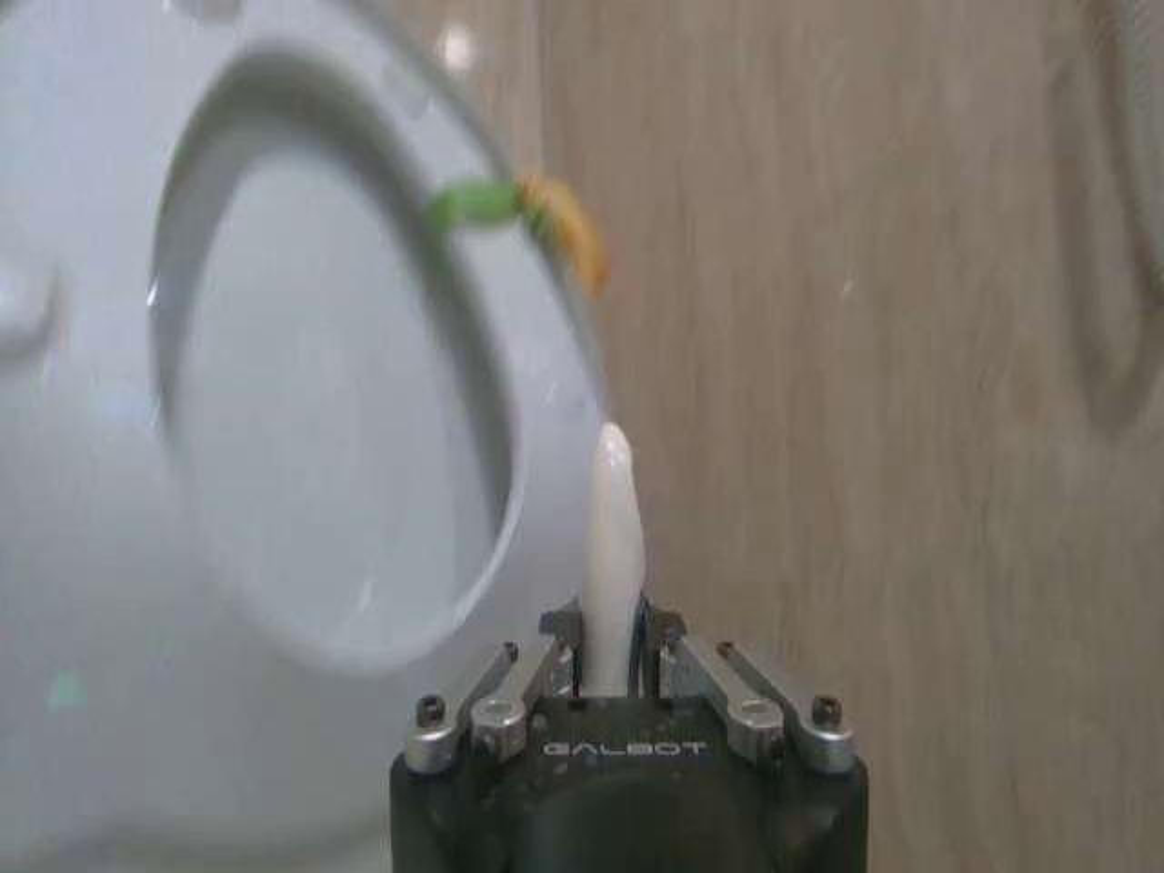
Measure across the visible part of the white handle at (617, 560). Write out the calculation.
Physical size ≈ 1.9 cm
Endpoints: (585, 558), (643, 563)
Size in the image = √((643 - 585)² + (563 - 558)²) = 58 px
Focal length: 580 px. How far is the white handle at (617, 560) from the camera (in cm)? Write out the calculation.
Depth = focal length × physical size / size in the image = 580 × 1.9 / 58 = 19.0 cm
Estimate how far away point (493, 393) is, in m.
0.415
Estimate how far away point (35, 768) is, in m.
0.214
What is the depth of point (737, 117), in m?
0.711
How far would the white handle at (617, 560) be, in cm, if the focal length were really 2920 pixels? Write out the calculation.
Depth = focal length × physical size / size in the image = 2920 × 1.9 / 58 = 95.7 cm
